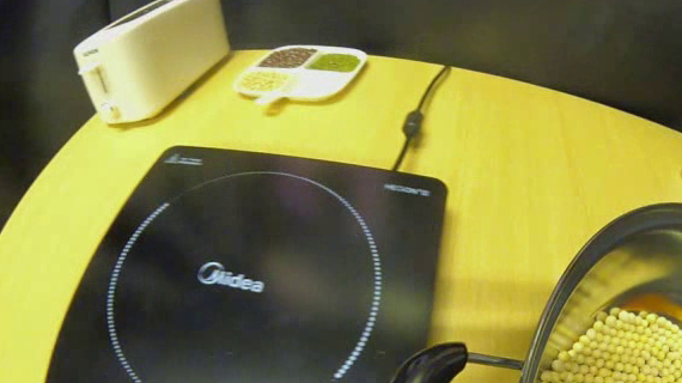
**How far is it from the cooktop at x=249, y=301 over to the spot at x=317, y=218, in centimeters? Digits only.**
8.2

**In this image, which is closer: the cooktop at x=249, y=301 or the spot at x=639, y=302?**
spot at x=639, y=302

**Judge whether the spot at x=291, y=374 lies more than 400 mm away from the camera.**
no

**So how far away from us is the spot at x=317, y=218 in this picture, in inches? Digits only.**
10.8

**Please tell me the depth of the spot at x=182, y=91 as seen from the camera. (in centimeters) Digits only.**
48.8

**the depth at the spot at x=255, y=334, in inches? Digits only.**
8.4

